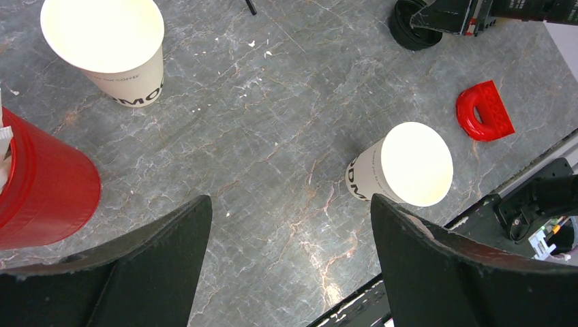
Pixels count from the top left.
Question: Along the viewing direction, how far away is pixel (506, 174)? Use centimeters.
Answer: Somewhere near 48.6 centimeters.

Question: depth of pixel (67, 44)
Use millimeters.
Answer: Approximately 227 millimeters.

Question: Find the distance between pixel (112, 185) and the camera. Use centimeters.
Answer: Its depth is about 31.7 centimeters.

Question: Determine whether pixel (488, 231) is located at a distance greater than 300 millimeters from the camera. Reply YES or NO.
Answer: YES

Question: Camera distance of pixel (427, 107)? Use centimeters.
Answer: I'd say 46.4 centimeters.

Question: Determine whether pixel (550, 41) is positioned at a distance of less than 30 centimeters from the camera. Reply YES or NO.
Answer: NO

